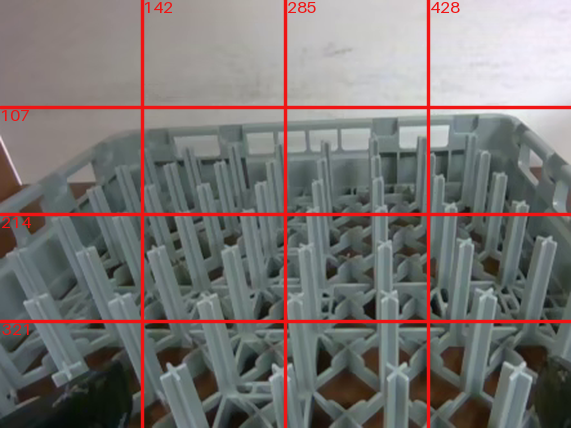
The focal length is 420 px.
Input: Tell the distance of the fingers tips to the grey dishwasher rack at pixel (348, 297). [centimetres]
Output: 24.9
